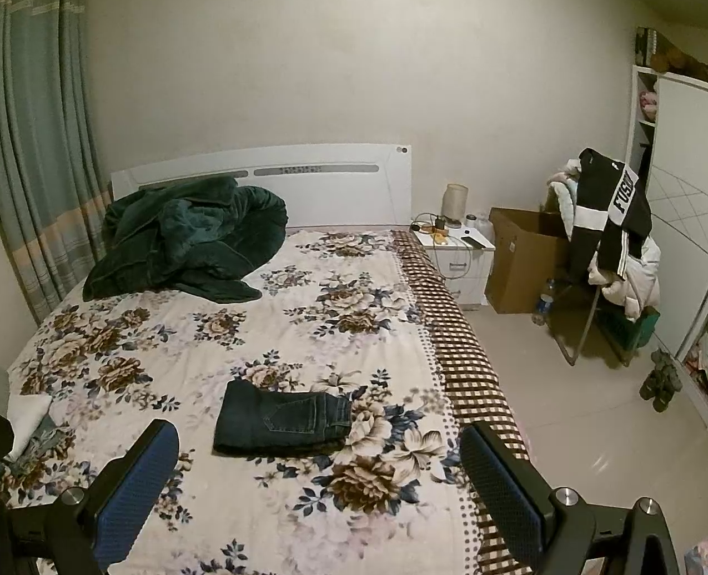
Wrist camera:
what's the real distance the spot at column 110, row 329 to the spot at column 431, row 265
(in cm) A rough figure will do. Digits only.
134

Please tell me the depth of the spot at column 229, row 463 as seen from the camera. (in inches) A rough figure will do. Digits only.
25

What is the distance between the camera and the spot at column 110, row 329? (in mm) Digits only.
988

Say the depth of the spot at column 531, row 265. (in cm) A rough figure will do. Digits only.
180

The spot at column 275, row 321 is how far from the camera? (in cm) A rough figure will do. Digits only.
110

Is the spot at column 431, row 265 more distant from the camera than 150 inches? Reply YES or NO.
NO.

